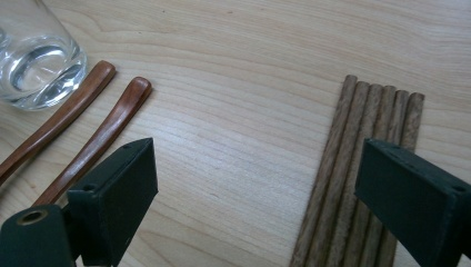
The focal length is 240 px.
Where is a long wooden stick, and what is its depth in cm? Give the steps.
Location: (138, 91)
Edge pixels: (89, 141), (103, 152)
Size in the image = √((103 − 89)² + (152 − 141)²) = 18 px
Actual size ≈ 1.1 cm
Distance = focal length × actual size / size in the image = 240 × 1.1 / 18 = 14.7 cm
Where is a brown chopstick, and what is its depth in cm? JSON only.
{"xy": [100, 75], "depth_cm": 17.1}
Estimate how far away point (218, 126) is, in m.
0.15
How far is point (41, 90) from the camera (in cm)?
16.7
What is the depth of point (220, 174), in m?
0.14
